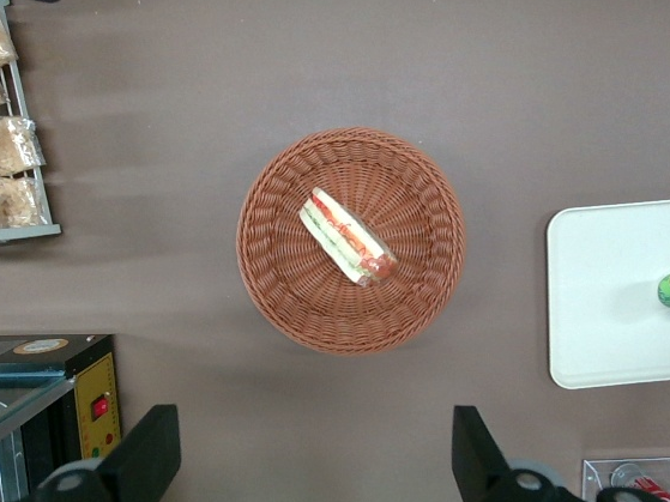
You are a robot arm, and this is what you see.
Prompt: Any tray in view?
Response: yes

Prompt: Along the viewing direction, how far away is the surface at (602, 215), in cm? Reply in plain English.
Response: Depth: 61.7 centimetres.

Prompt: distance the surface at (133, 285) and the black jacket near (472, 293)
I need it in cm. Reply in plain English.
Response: I don't see the black jacket anywhere in the frame.

